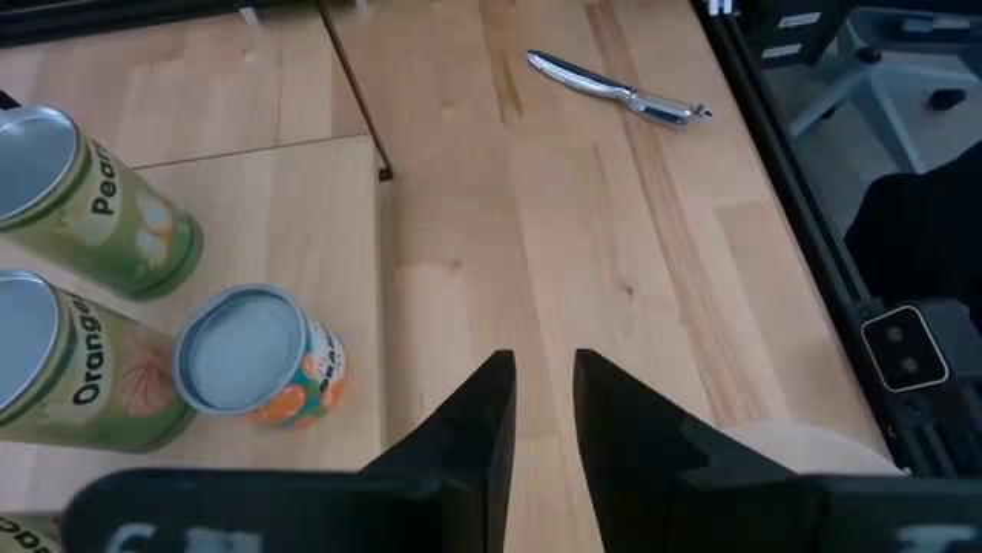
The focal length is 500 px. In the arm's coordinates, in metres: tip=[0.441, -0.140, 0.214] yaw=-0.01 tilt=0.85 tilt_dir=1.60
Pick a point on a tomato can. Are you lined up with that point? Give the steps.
Tomato can: at (261, 366)
Going straight down, the gripper lands at: (530, 486)
Gap right in the image: about -0.127 m
Gap up in the image: about 0.042 m
Image right, in the arm's axes = (cos(yaw), sin(yaw)) = (cos(-0.01), sin(-0.01)) = (1.000, -0.010)
Image up, in the arm's axes = (-sin(yaw), cos(yaw)) = (0.010, 1.000)
Move = gap right * image right + gap up * image up = -0.127 * (1.000, -0.010) + 0.042 * (0.010, 1.000) = (-0.127, 0.043) m
New position = tip + move = (0.441, -0.140) + (-0.127, 0.043) = (0.314, -0.097) m
Distance to move = sqrt((-0.127)^2 + 0.043^2) = 0.134 m
Lined up (within 0.02 m)? 0.134 >= 0.02, so no
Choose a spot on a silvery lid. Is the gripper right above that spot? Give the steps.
Silvery lid: at (28, 300)
Going straight down, the gripper lands at: (530, 486)
Gap right in the image: about -0.212 m
Gap up in the image: about 0.056 m
Image right, in the arm's axes = (cos(yaw), sin(yaw)) = (cos(-0.01), sin(-0.01)) = (1.000, -0.010)
Image up, in the arm's axes = (-sin(yaw), cos(yaw)) = (0.010, 1.000)
Move = gap right * image right + gap up * image up = -0.212 * (1.000, -0.010) + 0.056 * (0.010, 1.000) = (-0.211, 0.058) m
New position = tip + move = (0.441, -0.140) + (-0.211, 0.058) = (0.230, -0.082) m
Distance to move = sqrt((-0.211)^2 + 0.058^2) = 0.219 m
Lined up (within 0.02 m)? 0.219 >= 0.02, so no
